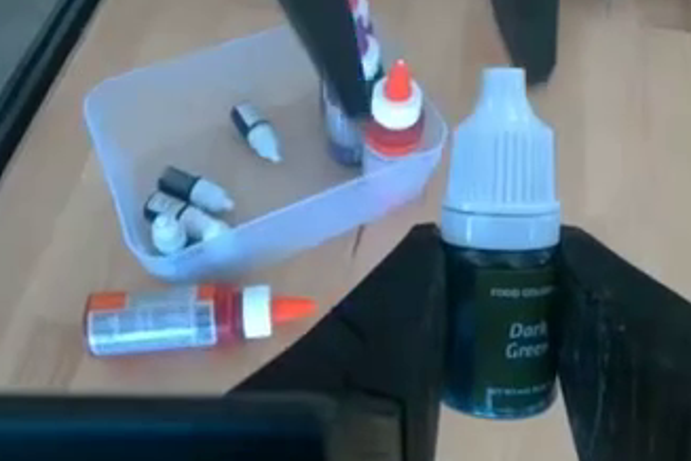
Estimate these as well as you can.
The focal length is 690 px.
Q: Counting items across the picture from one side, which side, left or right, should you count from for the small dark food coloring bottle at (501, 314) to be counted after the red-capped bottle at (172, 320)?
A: left
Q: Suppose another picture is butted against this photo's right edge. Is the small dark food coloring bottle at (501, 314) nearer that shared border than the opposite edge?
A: yes
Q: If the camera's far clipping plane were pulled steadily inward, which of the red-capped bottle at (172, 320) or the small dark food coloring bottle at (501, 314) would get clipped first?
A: the red-capped bottle
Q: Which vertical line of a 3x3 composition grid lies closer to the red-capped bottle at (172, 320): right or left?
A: left
